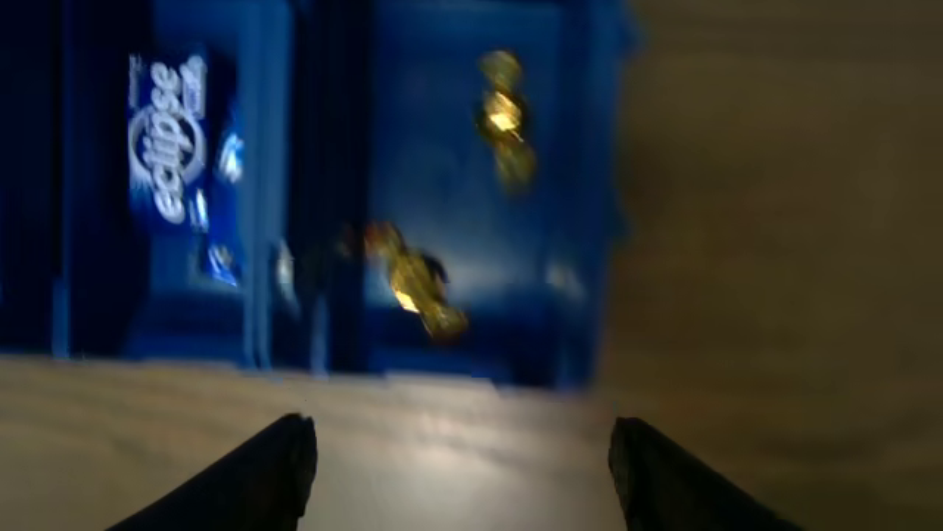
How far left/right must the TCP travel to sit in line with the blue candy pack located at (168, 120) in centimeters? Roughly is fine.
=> Left by 12cm
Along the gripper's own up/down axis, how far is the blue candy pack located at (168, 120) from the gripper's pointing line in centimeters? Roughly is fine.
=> Up by 4cm
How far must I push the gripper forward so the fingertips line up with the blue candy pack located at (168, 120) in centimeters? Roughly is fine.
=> 12cm
